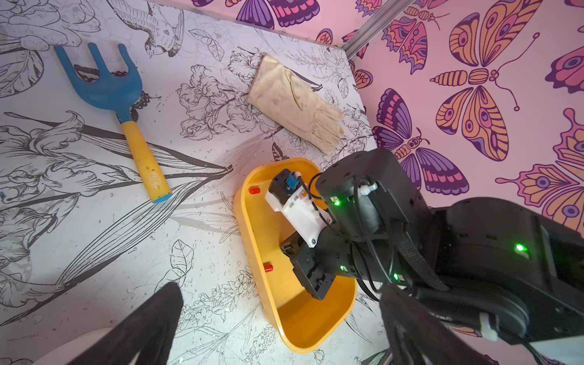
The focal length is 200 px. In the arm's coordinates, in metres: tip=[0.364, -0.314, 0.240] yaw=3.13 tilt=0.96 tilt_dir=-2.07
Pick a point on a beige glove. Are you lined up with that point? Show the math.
Beige glove: at (283, 96)
Going straight down, the gripper lands at: (189, 270)
Gap right in the picture ≈ 0.140 m
Gap up in the picture ≈ 0.318 m
Picture right, in the arm's axes = (cos(yaw), sin(yaw)) = (cos(3.13), sin(3.13)) = (-1.000, 0.012)
Picture up, in the arm's axes = (-sin(yaw), cos(yaw)) = (-0.012, -1.000)
Move = gap right × picture right + gap up × picture up = 0.140 × (-1.000, 0.012) + 0.318 × (-0.012, -1.000) = (-0.144, -0.316) m
New position = tip + move = (0.364, -0.314) + (-0.144, -0.316) = (0.220, -0.630) m
Distance to move = √((-0.144)² + (-0.316)²) = 0.347 m
Lined up (within 0.02 m)? 0.347 ≥ 0.02, so no
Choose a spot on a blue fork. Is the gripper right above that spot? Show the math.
Blue fork: at (112, 93)
Going straight down, the gripper lands at: (189, 270)
Gap right in the picture ≈ -0.121 m
Gap up in the picture ≈ 0.197 m
Picture right, in the arm's axes = (cos(yaw), sin(yaw)) = (cos(3.13), sin(3.13)) = (-1.000, 0.012)
Picture up, in the arm's axes = (-sin(yaw), cos(yaw)) = (-0.012, -1.000)
Move = gap right × picture right + gap up × picture up = -0.121 × (-1.000, 0.012) + 0.197 × (-0.012, -1.000) = (0.119, -0.198) m
New position = tip + move = (0.364, -0.314) + (0.119, -0.198) = (0.483, -0.512) m
Distance to move = √(0.119² + (-0.198)²) = 0.231 m
Lined up (within 0.02 m)? 0.231 ≥ 0.02, so no
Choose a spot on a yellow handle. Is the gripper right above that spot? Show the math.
Yellow handle: at (159, 190)
Going straight down, the gripper lands at: (189, 270)
Gap right in the picture ≈ -0.052 m
Gap up in the picture ≈ 0.088 m
Picture right, in the arm's axes = (cos(yaw), sin(yaw)) = (cos(3.13), sin(3.13)) = (-1.000, 0.012)
Picture up, in the arm's axes = (-sin(yaw), cos(yaw)) = (-0.012, -1.000)
Move = gap right × picture right + gap up × picture up = -0.052 × (-1.000, 0.012) + 0.088 × (-0.012, -1.000) = (0.051, -0.089) m
New position = tip + move = (0.364, -0.314) + (0.051, -0.089) = (0.415, -0.403) m
Distance to move = √(0.051² + (-0.089)²) = 0.103 m
Lined up (within 0.02 m)? 0.103 ≥ 0.02, so no
